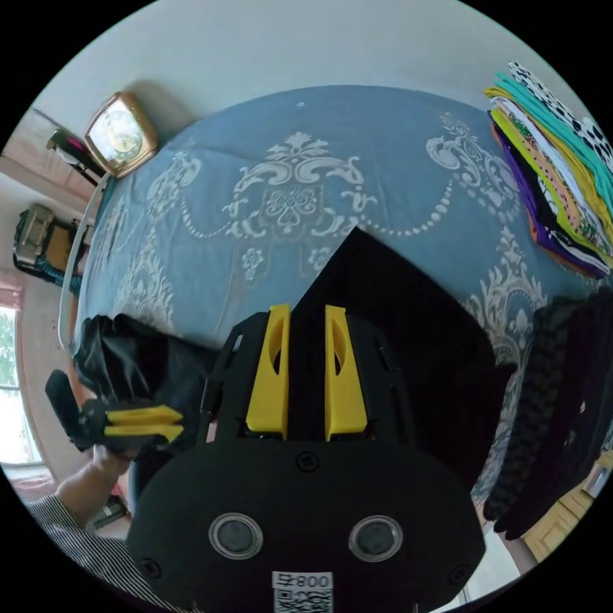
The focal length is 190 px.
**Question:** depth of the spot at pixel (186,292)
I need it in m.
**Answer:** 0.481

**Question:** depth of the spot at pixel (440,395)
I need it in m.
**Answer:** 0.313

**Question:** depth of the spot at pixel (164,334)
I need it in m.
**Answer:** 0.476

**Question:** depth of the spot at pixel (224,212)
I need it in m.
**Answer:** 0.487

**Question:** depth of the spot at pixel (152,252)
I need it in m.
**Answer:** 0.548

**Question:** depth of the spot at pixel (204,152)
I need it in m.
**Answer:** 0.565

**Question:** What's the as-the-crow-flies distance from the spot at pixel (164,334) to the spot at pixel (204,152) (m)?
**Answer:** 0.700

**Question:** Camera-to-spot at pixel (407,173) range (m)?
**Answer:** 0.392

